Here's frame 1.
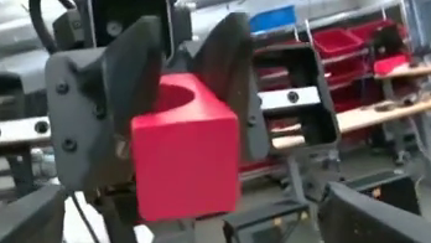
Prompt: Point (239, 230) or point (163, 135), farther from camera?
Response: Point (239, 230).

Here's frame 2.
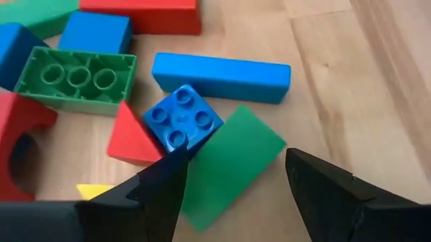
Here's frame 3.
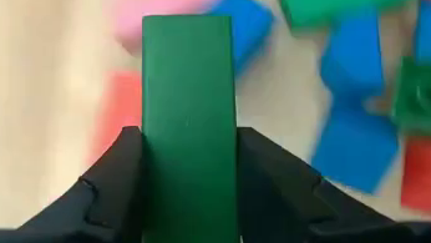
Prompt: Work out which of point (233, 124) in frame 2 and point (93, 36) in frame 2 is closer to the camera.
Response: The nearer one is point (233, 124) in frame 2.

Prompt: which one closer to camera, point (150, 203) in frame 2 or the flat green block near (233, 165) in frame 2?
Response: Looks like point (150, 203) in frame 2.

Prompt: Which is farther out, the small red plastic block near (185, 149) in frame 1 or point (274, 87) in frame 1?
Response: The more distant is point (274, 87) in frame 1.

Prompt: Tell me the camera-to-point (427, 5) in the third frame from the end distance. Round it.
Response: It's roughly 16 feet from the lens.

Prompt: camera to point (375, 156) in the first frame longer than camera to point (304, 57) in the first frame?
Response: yes

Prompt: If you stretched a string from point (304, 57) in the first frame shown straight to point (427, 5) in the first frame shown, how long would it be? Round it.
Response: About 18 feet apart.

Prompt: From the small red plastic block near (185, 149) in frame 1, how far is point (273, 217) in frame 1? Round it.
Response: Around 8 feet.

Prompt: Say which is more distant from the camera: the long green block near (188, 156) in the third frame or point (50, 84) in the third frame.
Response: Probably point (50, 84) in the third frame.

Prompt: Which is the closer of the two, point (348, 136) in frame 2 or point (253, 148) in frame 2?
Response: Going with point (253, 148) in frame 2.

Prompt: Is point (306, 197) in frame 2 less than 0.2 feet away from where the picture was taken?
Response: no

